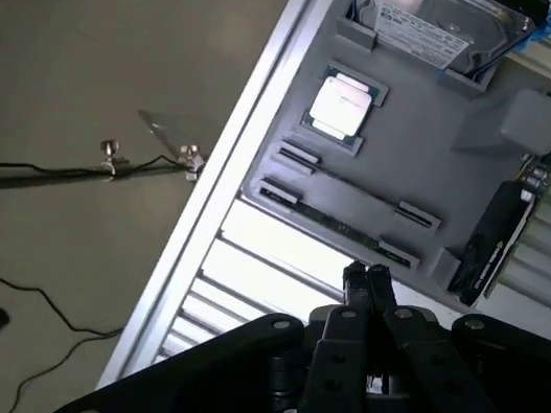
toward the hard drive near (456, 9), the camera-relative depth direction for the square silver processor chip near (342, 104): closer
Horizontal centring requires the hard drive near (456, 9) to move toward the left.
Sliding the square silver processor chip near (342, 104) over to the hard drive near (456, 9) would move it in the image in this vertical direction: up.
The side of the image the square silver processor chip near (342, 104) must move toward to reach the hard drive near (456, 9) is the right.
